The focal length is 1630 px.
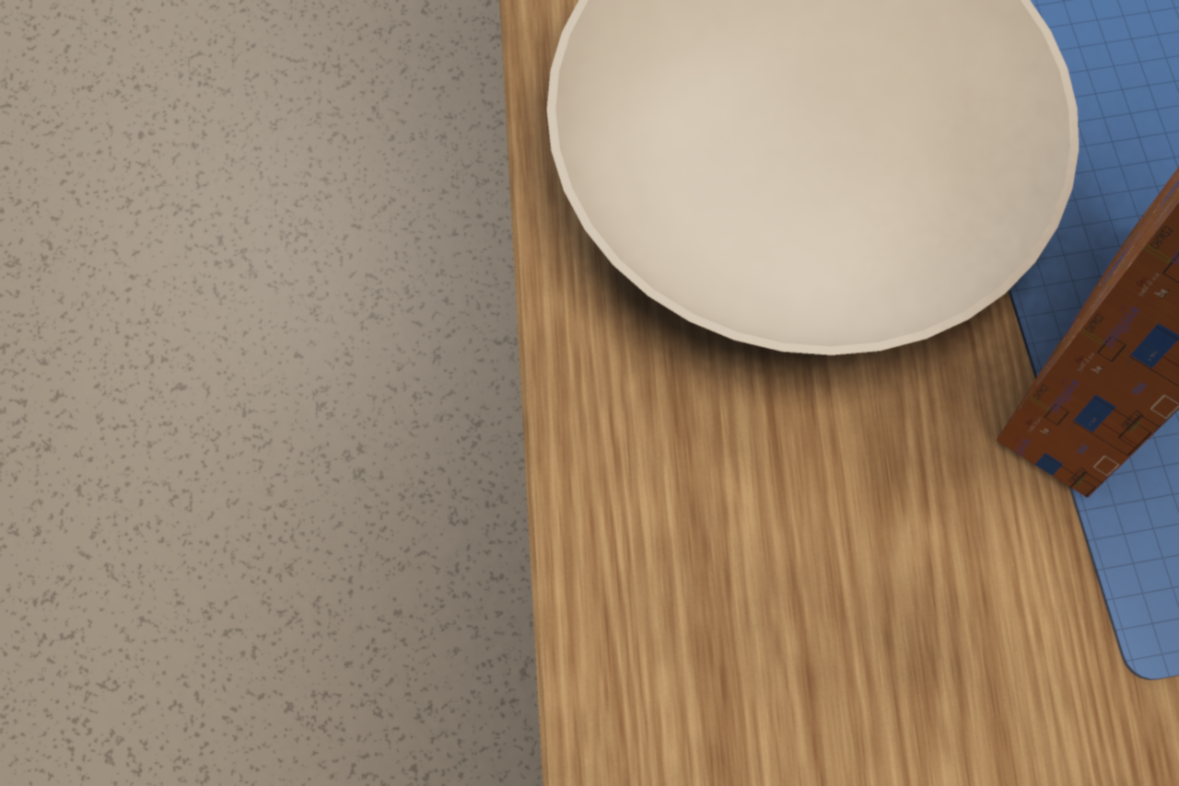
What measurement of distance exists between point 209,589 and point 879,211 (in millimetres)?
758

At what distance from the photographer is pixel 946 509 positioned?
1.849 ft

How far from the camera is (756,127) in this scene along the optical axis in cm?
60.8

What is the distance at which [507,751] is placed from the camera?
46.20 inches

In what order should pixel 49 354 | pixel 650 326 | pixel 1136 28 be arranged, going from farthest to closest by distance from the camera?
pixel 49 354 > pixel 1136 28 > pixel 650 326

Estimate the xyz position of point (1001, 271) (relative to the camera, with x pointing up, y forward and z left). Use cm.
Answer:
(4.2, 55.8, -14.1)

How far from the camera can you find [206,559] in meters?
1.220

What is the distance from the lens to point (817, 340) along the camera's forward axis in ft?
1.805

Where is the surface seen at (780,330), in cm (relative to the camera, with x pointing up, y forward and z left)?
(2.1, 55.9, -6.6)

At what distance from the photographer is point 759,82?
2.019 feet

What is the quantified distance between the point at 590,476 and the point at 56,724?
75.0cm

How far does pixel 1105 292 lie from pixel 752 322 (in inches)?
4.98

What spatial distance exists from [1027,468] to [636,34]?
21.3 centimetres

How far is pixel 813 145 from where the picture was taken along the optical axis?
60.6 cm

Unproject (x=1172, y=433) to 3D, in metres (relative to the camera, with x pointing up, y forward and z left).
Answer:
(-0.014, 0.572, -0.205)

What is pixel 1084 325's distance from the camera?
0.474 metres

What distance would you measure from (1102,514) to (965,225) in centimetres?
11.3

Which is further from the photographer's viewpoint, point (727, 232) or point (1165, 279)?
point (727, 232)

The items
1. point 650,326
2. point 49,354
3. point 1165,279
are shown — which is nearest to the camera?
point 1165,279

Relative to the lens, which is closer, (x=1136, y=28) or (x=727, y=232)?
(x=727, y=232)

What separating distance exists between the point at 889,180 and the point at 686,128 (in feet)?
0.255

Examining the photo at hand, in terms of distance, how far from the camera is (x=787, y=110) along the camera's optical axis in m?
0.611

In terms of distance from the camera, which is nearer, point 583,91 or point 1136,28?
point 583,91
